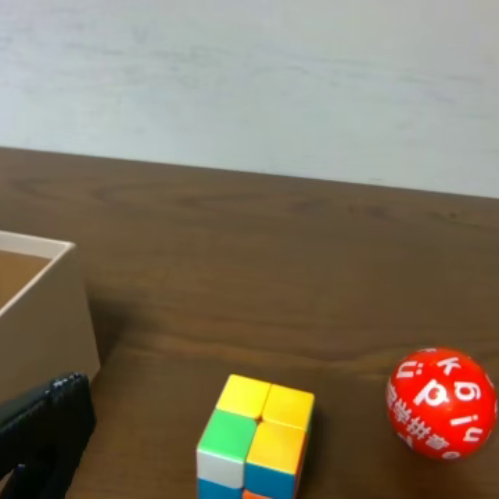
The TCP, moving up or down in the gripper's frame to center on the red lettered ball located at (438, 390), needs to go 101 mm down.
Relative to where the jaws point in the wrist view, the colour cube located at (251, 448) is 104 mm down.
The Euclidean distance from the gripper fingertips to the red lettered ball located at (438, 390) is 173 mm.
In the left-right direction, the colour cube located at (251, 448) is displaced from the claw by 22 mm to the left.
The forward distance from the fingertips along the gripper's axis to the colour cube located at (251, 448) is 82 mm.
